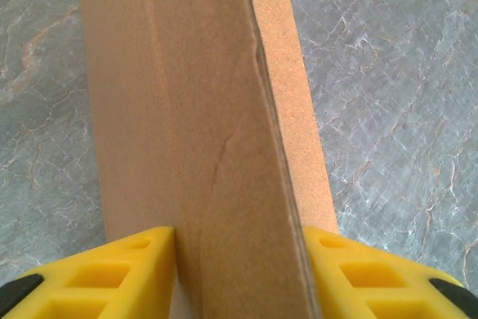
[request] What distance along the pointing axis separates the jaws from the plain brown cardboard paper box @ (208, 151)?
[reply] 0.8 centimeters
